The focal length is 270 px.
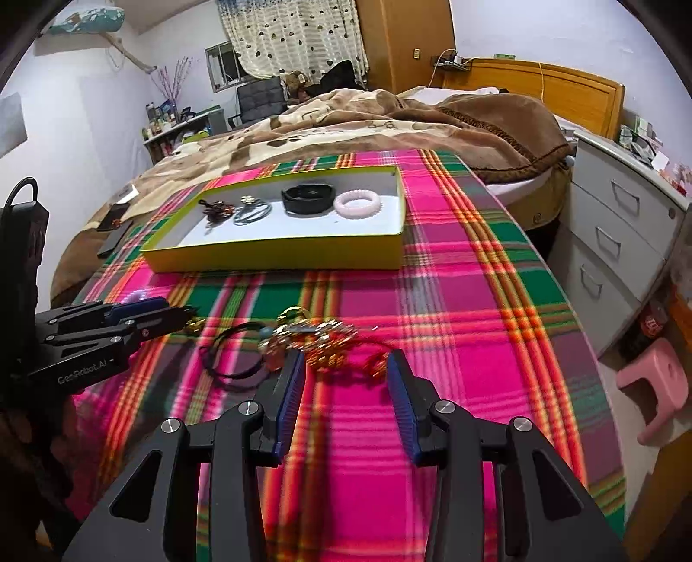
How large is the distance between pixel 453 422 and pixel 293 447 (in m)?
0.09

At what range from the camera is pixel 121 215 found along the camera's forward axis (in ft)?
2.07

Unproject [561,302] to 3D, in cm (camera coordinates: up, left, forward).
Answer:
(-1.0, -16.8, 15.6)

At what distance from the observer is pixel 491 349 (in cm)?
14.4

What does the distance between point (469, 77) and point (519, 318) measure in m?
1.91

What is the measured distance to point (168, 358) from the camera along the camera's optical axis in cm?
16.9

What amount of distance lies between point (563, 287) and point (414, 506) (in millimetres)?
917

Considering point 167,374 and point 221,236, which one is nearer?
point 167,374

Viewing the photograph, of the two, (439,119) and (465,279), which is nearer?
(465,279)

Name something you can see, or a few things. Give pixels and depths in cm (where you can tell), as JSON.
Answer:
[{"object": "pink stool", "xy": [657, 389]}, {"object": "shallow yellow-green box", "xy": [277, 257], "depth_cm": 21.3}, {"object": "plaid cloth", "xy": [454, 302], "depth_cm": 17.4}]

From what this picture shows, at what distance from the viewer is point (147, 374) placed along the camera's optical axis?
159mm

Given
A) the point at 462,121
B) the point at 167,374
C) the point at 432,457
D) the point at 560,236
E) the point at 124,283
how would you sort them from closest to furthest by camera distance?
1. the point at 432,457
2. the point at 167,374
3. the point at 124,283
4. the point at 560,236
5. the point at 462,121

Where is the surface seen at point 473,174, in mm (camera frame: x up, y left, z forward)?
(171, -192, 335)

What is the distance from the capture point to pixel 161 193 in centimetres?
67.0

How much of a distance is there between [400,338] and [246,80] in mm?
2863

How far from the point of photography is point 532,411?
110 millimetres

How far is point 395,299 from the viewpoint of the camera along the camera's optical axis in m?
0.18

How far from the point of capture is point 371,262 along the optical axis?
20.3cm
